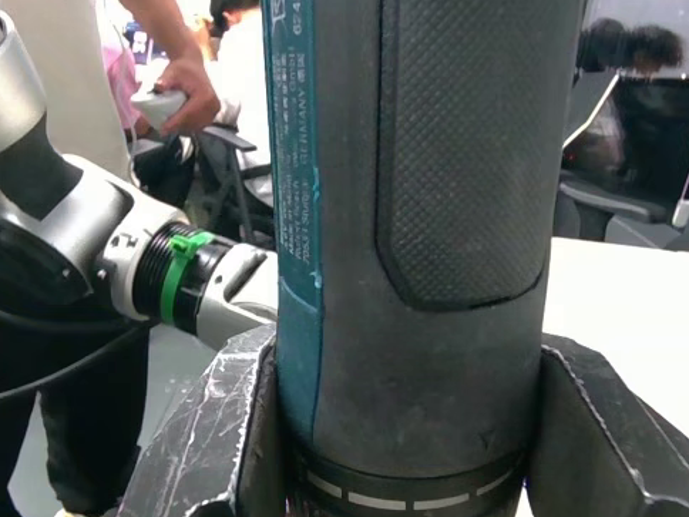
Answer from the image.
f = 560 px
Measure the point at (x=611, y=398) to the point at (x=383, y=285), straight line. Measure in mm. Roughly is fine. Return JSON. -> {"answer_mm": 32}
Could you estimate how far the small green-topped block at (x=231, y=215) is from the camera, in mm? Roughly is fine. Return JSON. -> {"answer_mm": null}
What is the true 3D distance from the point at (x=377, y=161) to the point at (x=338, y=500), in mm? Roughly is fine. Return JSON. -> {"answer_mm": 46}
Give the pixel coordinates of a screwdriver. Return JSON. -> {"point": [402, 154]}
